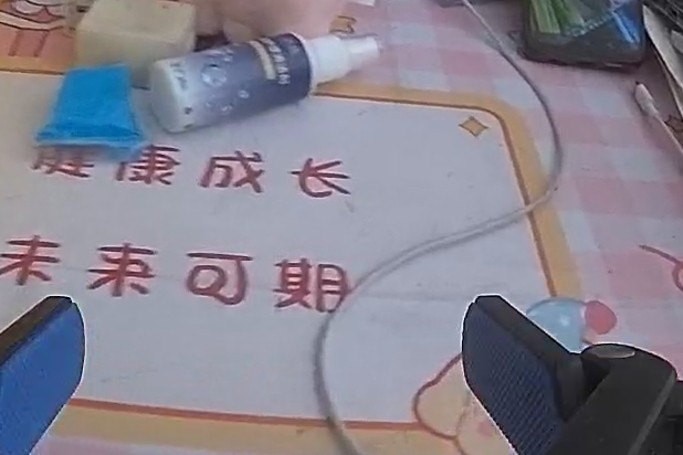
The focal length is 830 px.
Q1. If the robot picked up the blue packet, would it need to carry it left or right to reach the spray bottle?
A) right
B) left
A1. A

Q2. Is the blue packet too wide to fit in the gripper, which opens to 0.07 meters?
A) No
B) Yes
A2. A

Q3. Is the spray bottle thinner than 0.056 meters across?
A) No
B) Yes
A3. B

